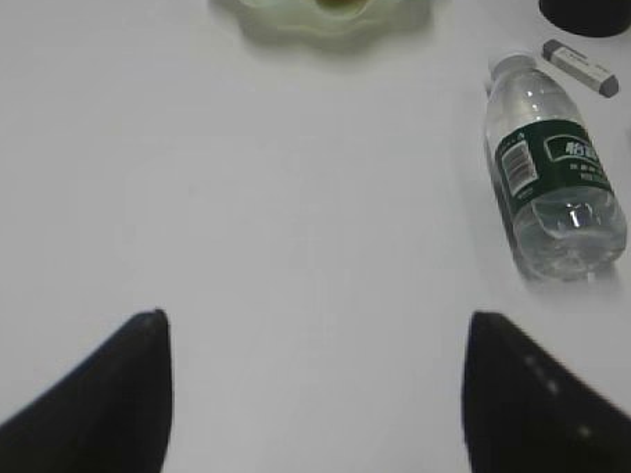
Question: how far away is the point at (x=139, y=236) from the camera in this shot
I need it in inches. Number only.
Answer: 16.7

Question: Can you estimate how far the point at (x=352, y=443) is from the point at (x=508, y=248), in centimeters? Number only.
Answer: 15.6

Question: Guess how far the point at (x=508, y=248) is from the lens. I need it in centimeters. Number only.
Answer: 42.6

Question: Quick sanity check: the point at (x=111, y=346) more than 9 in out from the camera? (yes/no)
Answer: No

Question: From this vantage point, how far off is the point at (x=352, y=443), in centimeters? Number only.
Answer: 35.3

